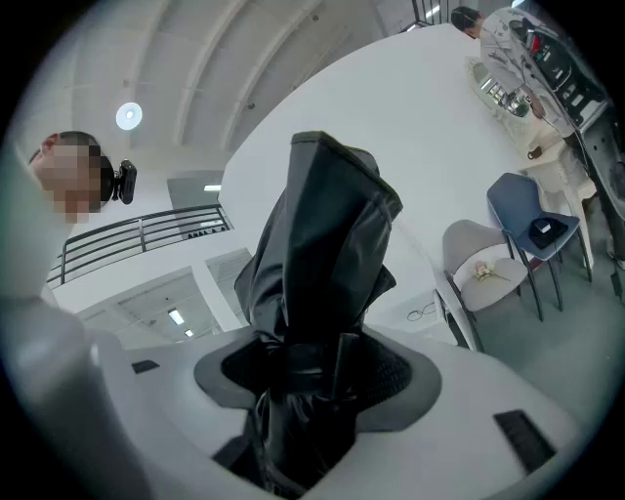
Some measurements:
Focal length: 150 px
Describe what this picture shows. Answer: A fisheye view of a bright indoor space with shiny black material in the middle, a person with a head-mounted device on the left, and chairs and another person on the right.
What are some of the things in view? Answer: Chairs, people, a railing, a mirror, black material
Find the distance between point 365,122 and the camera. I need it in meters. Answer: 1.00 m
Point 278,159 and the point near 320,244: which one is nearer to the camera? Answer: the point near 320,244
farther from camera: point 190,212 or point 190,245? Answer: point 190,212
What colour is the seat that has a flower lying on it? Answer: Light grey
